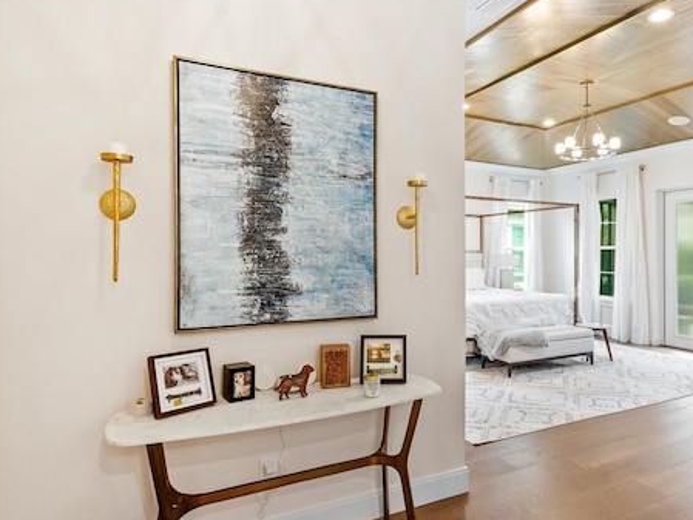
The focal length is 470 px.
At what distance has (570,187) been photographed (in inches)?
316

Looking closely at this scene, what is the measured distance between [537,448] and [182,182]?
2.88 m

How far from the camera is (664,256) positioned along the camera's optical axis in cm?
648

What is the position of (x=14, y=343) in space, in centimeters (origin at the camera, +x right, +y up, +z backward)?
(-120, -31, -189)

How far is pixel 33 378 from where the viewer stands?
191cm

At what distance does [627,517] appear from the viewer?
90.3 inches

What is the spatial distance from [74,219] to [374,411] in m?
1.59

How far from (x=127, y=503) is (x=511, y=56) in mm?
4311

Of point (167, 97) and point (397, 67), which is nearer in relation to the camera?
point (167, 97)

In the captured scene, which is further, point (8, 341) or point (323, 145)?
point (323, 145)

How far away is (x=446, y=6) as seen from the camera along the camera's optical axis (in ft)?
8.56

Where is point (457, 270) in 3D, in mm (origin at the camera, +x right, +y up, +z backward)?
(649, -62, -2645)

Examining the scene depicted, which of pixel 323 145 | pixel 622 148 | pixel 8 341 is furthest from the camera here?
pixel 622 148

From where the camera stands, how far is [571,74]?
461 cm

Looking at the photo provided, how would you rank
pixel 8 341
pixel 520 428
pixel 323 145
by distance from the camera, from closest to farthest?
pixel 8 341, pixel 323 145, pixel 520 428

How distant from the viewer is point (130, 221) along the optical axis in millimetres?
2036

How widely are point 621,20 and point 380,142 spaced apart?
251 centimetres

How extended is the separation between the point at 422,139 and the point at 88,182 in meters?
1.58

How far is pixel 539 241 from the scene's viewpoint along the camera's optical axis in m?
8.04

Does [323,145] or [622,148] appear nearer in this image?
[323,145]

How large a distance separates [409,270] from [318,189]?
0.66m

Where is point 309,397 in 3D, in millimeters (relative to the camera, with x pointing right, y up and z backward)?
(-153, -606, -2102)

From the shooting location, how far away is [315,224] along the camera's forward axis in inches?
91.0
